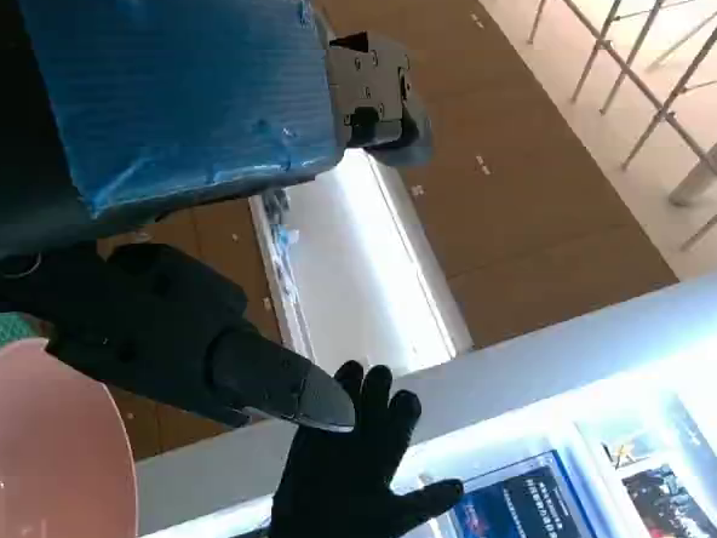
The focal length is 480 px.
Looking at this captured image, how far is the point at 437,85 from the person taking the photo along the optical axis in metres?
2.428

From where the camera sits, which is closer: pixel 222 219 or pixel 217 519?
pixel 217 519

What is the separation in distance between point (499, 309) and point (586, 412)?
0.750 meters

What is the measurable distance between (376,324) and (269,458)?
1194mm

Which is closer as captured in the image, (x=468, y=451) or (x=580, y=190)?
(x=468, y=451)

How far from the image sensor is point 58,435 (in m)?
0.327

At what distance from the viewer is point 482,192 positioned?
210.4cm

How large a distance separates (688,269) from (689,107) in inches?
35.18

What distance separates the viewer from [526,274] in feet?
6.232

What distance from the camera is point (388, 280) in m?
2.293

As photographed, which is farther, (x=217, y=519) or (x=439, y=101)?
(x=439, y=101)

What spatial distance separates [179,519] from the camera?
3.322 ft

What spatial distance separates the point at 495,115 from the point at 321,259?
109.9 centimetres

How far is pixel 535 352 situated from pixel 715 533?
491 millimetres

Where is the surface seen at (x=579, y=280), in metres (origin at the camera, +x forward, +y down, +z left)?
(1.856, 0.044, -0.857)

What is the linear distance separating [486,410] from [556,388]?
16.1cm

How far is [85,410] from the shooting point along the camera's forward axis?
1.097 feet

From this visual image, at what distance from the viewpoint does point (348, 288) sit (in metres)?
2.300

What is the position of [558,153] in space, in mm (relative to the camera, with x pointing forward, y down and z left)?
(2149, -522, -903)

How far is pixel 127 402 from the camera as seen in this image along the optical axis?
1845 mm

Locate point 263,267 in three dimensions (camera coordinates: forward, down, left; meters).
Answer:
(2.111, -0.008, 0.424)
